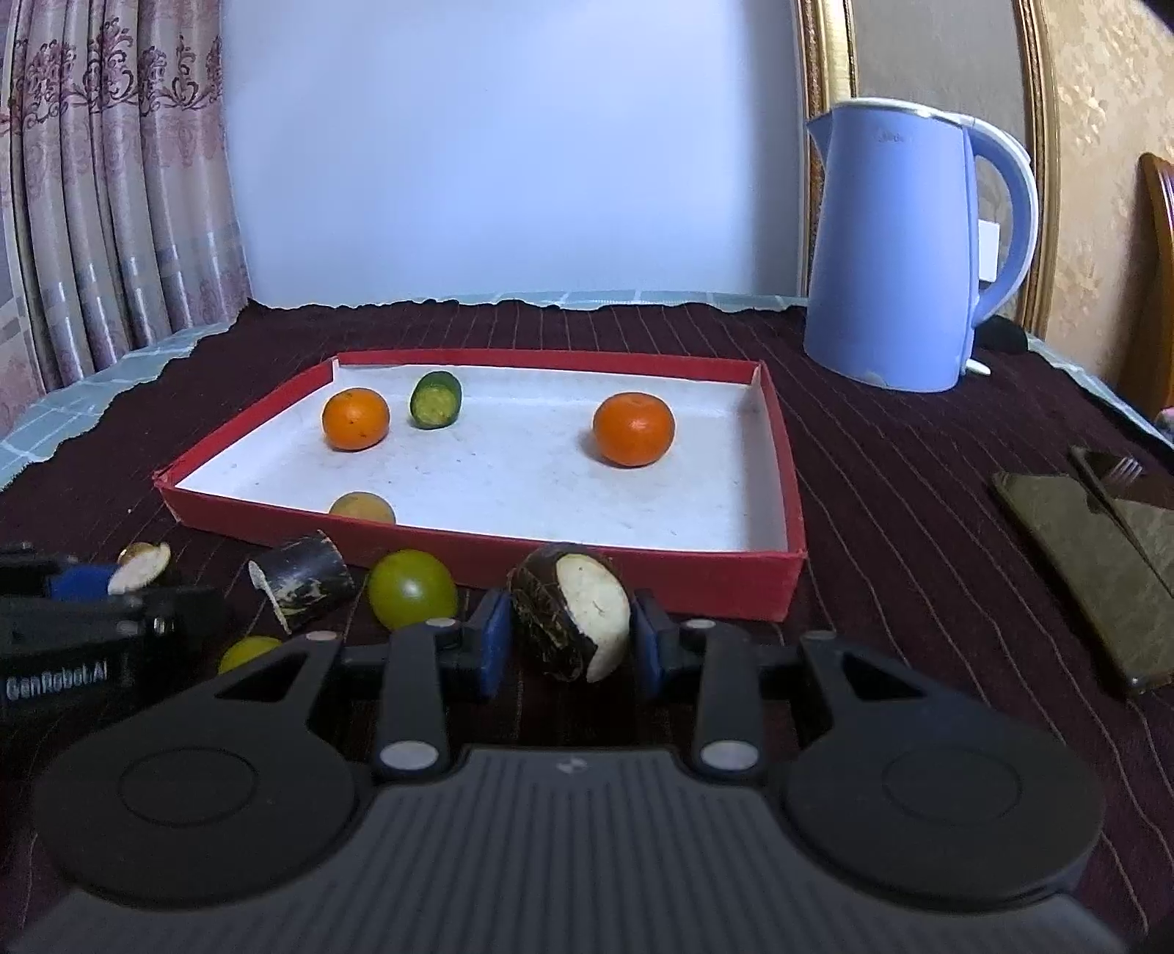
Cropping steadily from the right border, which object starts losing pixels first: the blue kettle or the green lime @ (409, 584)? The blue kettle.
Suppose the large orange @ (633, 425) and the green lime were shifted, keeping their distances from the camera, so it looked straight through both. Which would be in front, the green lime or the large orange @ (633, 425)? The green lime.
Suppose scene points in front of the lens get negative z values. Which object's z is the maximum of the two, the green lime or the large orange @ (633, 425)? The green lime.
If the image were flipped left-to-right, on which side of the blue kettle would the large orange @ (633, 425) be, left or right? Right.
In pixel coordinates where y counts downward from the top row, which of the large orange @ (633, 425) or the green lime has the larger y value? The green lime.
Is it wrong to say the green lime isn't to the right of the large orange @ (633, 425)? No.
